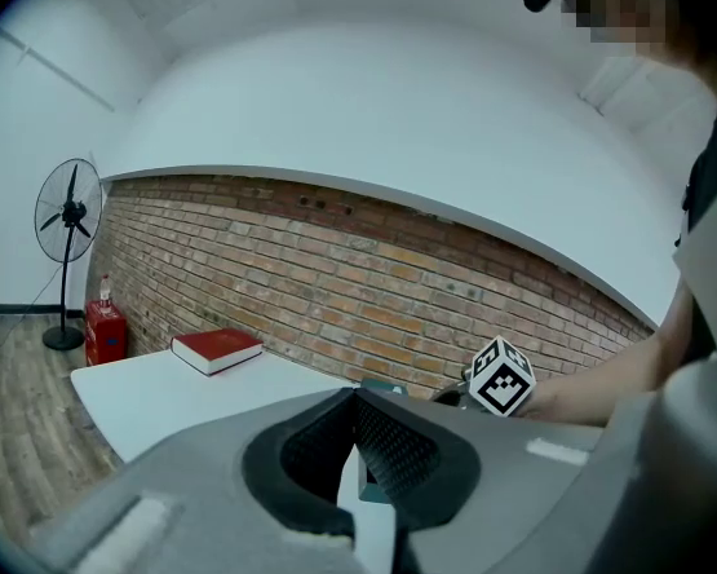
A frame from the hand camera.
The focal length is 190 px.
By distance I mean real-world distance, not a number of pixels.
Point 331,247 and point 525,255 are 78.5 cm apart.
The z-distance from the camera to point 451,263 is 68.6 cm.
Seen from the camera, point 211,203 lies at a depth of 77.8 cm.
